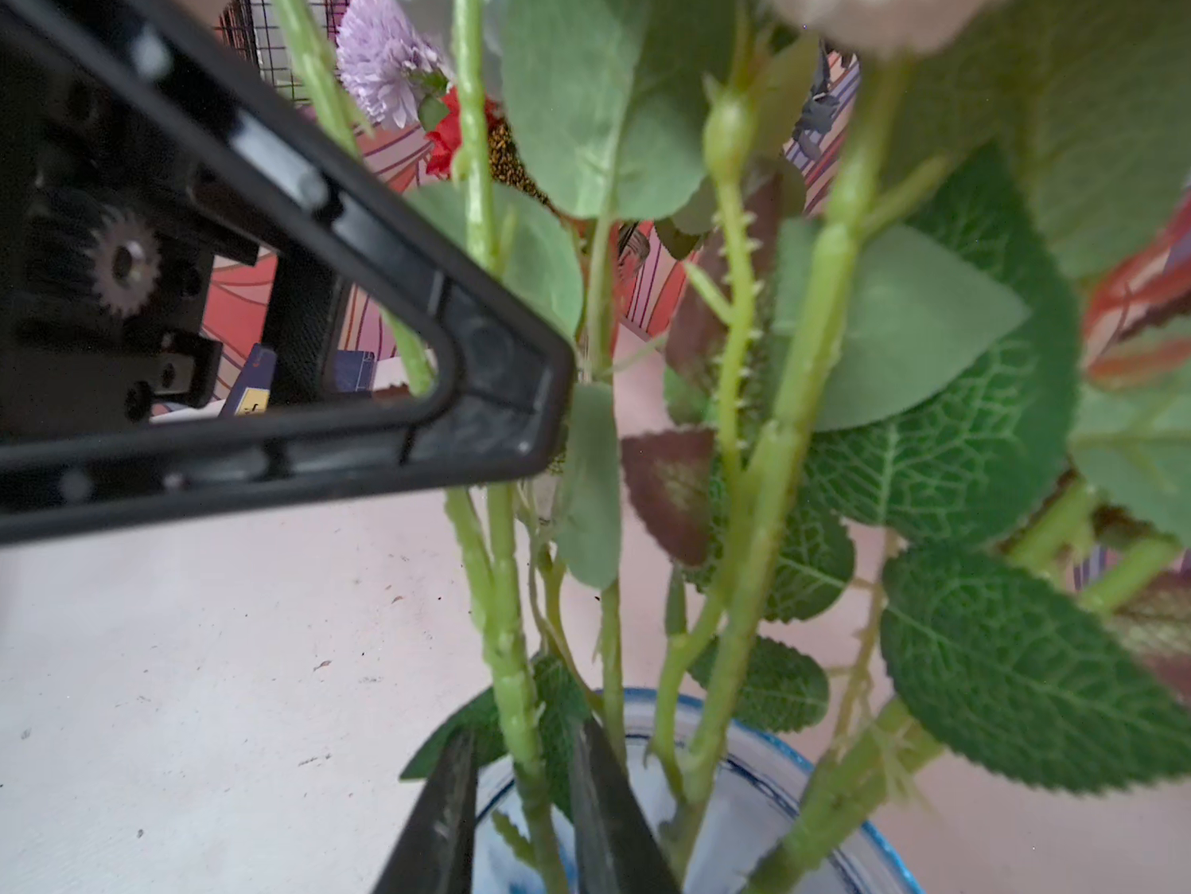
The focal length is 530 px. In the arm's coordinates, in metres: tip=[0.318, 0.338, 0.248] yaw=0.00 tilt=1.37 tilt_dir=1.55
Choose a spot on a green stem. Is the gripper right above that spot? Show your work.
Green stem: pixel (1116, 587)
Spot straight below the gripper: (520, 753)
Offset right in the picture ≈ 0.074 m
Offset up in the picture ≈ 0.000 m
Picture right, in the arm's axes = (cos(yaw), sin(yaw)) = (cos(0.00), sin(0.00)) = (1.000, 0.000)
Picture up, in the arm's axes = (-sin(yaw), cos(yaw)) = (0.000, 1.000)
Move = offset right × picture right + offset up × picture up = 0.074 × (1.000, 0.000) + 0.000 × (0.000, 1.000) = (0.074, 0.000) m
Target = tip + move = (0.318, 0.338) + (0.074, 0.000) = (0.392, 0.338) m
Distance to move = √(0.074² + 0.000²) = 0.074 m
Lined up (within 0.02 m)? 0.074 ≥ 0.02, so no
